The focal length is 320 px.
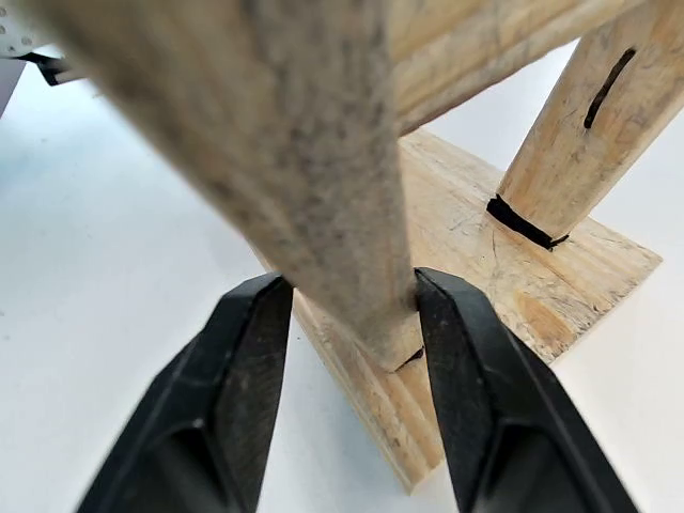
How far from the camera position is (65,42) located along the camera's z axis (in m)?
0.04

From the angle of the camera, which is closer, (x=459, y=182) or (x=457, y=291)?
(x=457, y=291)

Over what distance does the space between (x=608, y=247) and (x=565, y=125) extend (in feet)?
0.25

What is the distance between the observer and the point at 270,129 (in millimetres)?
47

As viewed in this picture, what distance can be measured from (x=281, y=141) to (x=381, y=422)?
0.373 feet

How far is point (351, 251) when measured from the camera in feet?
0.21

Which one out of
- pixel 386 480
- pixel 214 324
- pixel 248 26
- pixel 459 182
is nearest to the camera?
pixel 248 26

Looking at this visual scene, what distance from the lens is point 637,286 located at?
0.495ft

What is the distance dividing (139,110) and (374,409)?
0.12 metres

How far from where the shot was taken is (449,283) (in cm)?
7.9

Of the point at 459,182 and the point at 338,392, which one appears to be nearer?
the point at 338,392

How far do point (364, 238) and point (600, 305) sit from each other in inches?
5.62

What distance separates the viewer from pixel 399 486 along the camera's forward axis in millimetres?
118

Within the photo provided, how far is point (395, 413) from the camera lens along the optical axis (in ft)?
0.41

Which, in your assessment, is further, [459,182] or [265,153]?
[459,182]

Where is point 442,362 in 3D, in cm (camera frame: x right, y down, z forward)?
(2.2, 2.0, 7.3)

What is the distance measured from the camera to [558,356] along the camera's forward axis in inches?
5.38

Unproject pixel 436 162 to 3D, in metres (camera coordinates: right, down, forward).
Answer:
(0.063, -0.076, 0.228)

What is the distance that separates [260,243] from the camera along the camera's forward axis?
60 mm

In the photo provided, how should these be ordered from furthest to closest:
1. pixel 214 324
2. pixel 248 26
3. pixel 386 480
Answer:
pixel 386 480
pixel 214 324
pixel 248 26

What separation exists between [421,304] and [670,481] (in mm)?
115

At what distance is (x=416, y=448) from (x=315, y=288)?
0.277 feet

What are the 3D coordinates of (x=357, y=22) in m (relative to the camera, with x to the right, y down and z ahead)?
(0.001, -0.031, 0.041)
